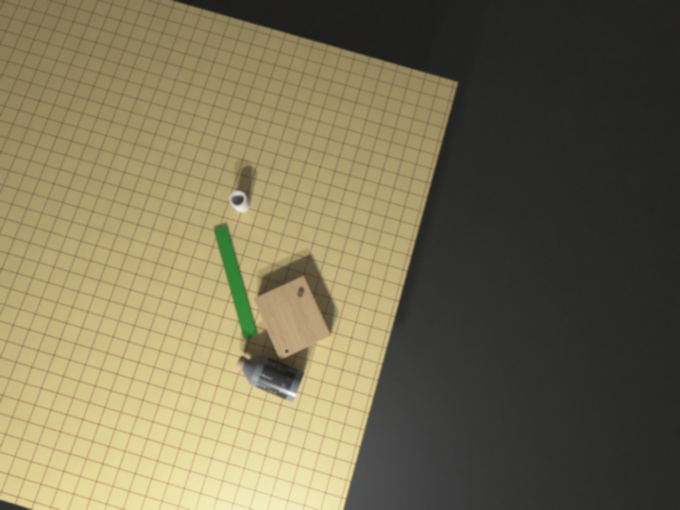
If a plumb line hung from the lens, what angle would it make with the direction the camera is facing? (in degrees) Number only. 8
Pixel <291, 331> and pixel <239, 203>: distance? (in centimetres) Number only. 31
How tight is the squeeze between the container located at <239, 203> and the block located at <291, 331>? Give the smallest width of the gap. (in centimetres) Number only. 19
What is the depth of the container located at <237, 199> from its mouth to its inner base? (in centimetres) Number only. 4
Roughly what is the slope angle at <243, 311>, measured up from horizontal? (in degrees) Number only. 1
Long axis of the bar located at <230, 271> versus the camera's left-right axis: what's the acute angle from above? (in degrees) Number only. 73
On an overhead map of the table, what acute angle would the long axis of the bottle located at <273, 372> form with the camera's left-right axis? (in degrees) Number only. 22
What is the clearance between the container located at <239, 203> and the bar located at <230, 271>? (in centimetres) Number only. 4
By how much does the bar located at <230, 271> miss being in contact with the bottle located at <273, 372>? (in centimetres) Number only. 4
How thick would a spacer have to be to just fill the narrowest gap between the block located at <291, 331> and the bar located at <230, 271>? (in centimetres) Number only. 2
